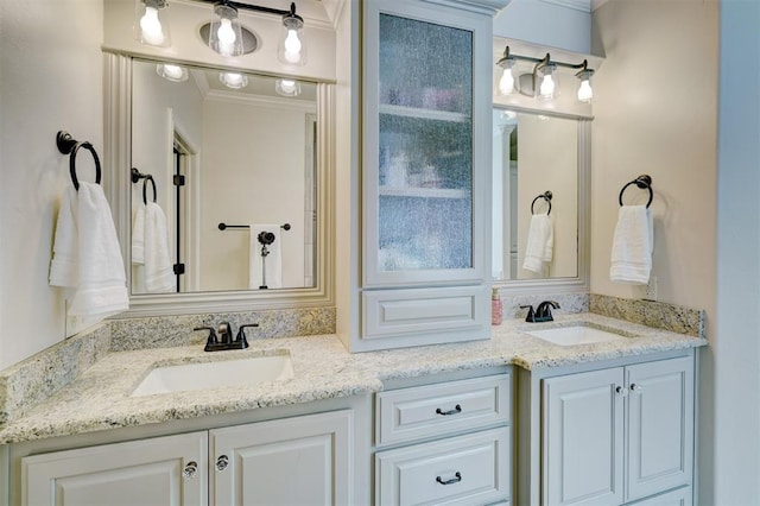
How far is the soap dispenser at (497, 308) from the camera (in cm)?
192.5
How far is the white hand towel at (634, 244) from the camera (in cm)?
185.5
